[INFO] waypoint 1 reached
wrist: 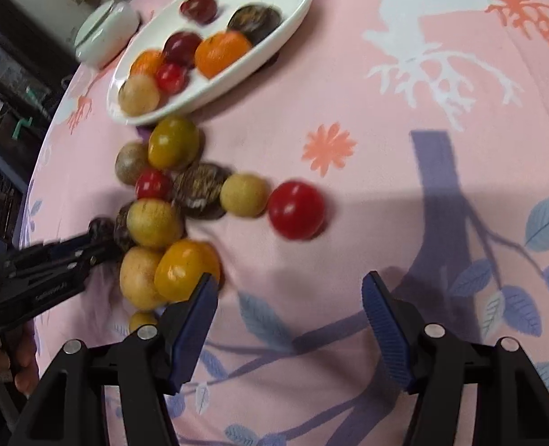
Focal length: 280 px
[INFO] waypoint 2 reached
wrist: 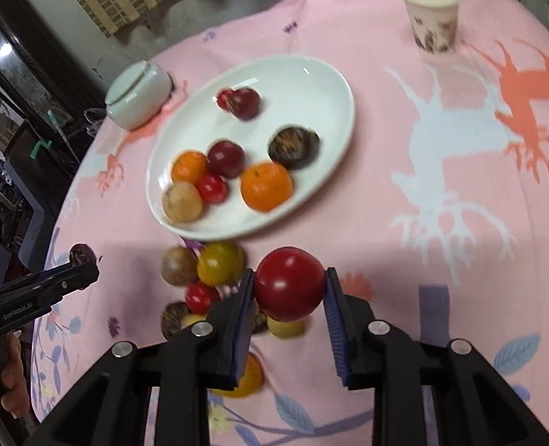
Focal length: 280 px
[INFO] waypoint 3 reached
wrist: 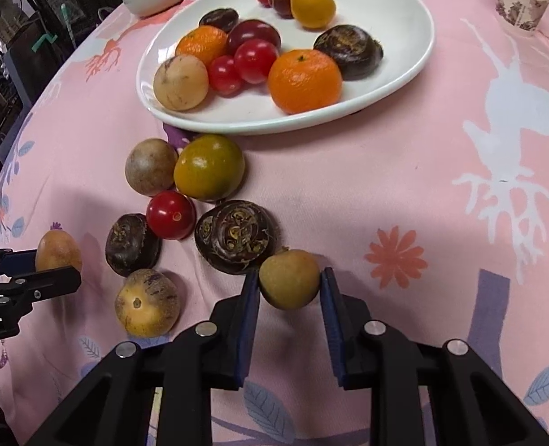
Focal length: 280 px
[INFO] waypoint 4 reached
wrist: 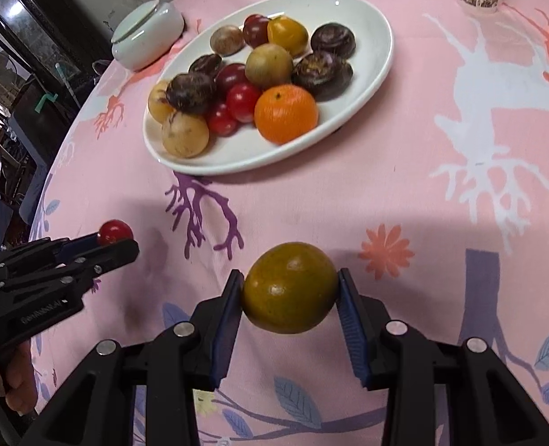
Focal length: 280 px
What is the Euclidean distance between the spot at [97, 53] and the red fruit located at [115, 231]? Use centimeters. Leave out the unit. 142.8
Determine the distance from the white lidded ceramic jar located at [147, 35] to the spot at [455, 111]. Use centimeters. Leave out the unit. 43.2
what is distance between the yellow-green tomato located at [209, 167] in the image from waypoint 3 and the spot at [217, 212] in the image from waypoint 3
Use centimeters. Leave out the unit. 2.4
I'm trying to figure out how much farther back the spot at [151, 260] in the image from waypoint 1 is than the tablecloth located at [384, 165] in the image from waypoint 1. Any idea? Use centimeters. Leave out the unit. 2.8
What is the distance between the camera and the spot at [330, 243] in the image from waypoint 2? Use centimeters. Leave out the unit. 22.3
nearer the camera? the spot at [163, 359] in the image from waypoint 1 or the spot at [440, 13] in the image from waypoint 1 spot at [163, 359] in the image from waypoint 1
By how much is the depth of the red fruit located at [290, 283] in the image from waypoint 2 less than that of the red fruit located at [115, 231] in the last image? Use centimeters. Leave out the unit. 7.4
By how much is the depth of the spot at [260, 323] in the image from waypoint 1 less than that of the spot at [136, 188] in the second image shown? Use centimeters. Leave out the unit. 21.6
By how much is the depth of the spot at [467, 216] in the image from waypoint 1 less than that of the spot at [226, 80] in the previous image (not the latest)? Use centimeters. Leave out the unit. 5.4
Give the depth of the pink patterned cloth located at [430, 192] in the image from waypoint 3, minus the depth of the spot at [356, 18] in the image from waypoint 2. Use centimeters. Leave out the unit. -18.7
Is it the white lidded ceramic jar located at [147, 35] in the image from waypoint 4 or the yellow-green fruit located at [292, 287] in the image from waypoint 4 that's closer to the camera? yellow-green fruit
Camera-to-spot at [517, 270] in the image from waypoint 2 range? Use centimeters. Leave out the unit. 14.5
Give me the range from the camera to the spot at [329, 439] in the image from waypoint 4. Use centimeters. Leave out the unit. 12.9
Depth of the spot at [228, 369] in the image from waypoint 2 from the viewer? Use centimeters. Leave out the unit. 6.6
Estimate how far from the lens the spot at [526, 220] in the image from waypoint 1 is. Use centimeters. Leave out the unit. 10.1
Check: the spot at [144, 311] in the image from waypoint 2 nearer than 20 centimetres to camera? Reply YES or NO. NO
